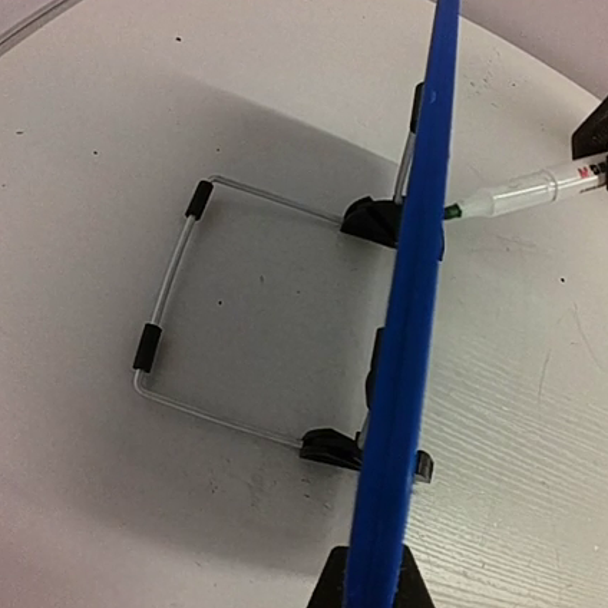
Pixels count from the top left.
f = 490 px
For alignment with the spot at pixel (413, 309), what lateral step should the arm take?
5 millimeters to the right
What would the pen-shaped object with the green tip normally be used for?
Writing or drawing
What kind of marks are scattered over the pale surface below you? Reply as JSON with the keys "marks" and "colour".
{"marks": "small specks", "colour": "dark"}
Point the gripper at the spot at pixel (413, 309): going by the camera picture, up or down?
Up
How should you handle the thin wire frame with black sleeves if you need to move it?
Grip it gently and lift it slowly, so the wire doesn't bend and whatever it supports doesn't tip over.
